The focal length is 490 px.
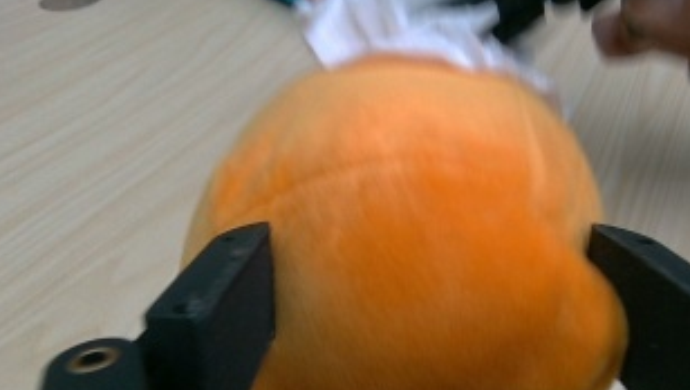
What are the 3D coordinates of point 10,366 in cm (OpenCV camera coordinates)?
(-12.4, 6.4, 18.6)

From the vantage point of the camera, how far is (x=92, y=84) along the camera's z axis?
329 millimetres

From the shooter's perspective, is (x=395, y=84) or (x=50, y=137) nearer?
(x=395, y=84)

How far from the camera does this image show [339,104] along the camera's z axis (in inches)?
4.41

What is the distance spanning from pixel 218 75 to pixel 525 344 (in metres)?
0.30

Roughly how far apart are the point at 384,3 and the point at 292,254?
0.291 ft

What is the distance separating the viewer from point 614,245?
8.6 centimetres

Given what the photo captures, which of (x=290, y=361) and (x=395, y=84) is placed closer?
(x=290, y=361)

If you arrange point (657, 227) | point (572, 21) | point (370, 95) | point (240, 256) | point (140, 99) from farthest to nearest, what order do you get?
point (572, 21) > point (140, 99) > point (657, 227) > point (370, 95) > point (240, 256)

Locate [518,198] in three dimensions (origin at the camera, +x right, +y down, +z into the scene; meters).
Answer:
(0.031, 0.001, 0.084)

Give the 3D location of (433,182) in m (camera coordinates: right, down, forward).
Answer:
(0.015, -0.002, 0.082)

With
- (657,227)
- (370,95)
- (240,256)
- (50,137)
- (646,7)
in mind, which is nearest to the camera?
(240,256)

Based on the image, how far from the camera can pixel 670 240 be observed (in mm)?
212

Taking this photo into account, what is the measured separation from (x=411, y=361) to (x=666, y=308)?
4.1 centimetres

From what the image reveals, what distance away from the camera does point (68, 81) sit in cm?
33.3

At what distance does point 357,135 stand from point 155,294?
152mm

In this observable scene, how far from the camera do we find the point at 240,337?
72 mm

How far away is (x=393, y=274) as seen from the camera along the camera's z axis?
8.0cm

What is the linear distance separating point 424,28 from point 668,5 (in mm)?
81

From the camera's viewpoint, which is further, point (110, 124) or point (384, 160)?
point (110, 124)

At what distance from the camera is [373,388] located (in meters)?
0.08

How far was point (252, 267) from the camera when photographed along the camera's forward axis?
7.8 centimetres
